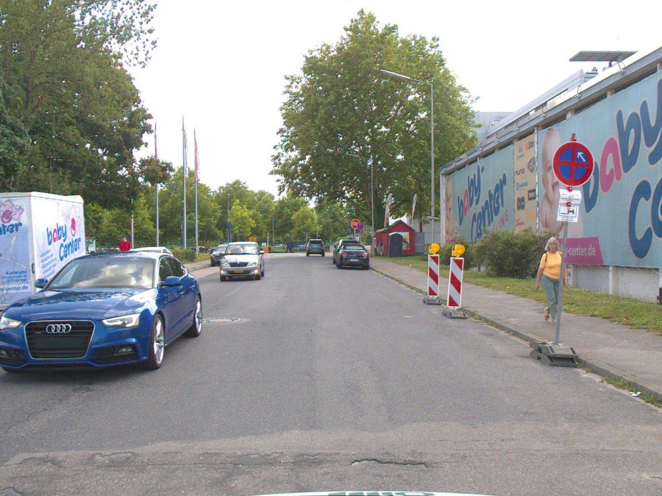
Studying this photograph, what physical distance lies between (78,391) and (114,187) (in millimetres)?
47141

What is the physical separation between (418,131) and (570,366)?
5657cm

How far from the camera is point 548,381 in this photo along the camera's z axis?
7.57 metres

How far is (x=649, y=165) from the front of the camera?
21426mm

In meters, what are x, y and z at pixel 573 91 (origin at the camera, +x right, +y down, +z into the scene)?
(9.95, -6.10, 27.14)

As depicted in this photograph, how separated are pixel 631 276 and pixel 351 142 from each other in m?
50.4

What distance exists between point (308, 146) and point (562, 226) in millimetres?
32365

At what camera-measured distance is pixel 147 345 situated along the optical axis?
318 inches

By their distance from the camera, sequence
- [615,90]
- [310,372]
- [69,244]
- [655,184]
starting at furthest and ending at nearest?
[615,90] > [655,184] > [69,244] > [310,372]

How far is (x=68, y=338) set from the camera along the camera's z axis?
7.85 meters

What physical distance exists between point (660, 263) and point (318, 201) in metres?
52.4

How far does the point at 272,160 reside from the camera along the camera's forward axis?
71793mm

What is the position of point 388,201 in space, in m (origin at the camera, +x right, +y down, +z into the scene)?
(5.43, -4.18, 62.92)

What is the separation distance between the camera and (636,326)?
11.4m

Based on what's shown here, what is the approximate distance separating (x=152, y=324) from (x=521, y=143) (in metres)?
29.6

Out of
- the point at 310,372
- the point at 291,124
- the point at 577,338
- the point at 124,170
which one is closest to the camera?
the point at 310,372

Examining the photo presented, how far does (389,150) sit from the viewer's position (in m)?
58.2

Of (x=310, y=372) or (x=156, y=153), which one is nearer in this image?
(x=310, y=372)

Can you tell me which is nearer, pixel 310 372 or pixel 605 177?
pixel 310 372

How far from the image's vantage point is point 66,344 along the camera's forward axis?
787cm

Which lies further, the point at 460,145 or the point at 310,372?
the point at 460,145

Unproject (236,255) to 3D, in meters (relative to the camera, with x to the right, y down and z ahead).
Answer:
(-3.85, 0.30, 27.41)

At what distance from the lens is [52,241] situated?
13620 millimetres
